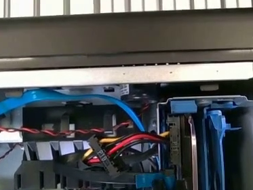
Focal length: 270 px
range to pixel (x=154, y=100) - 201 millimetres
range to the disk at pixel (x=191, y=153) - 173 millimetres
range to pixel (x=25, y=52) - 172 millimetres
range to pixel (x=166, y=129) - 180 millimetres
